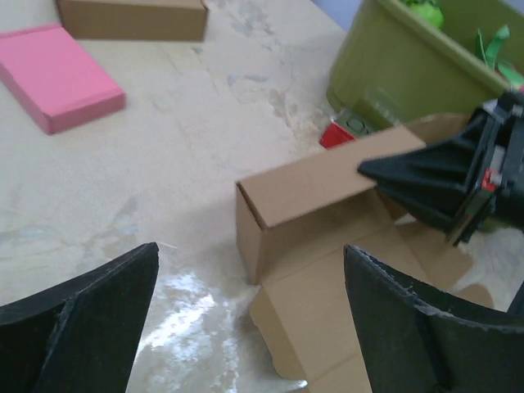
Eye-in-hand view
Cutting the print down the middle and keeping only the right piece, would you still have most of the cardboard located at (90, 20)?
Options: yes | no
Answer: no
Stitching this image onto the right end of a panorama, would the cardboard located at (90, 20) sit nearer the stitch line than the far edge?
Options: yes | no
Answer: yes
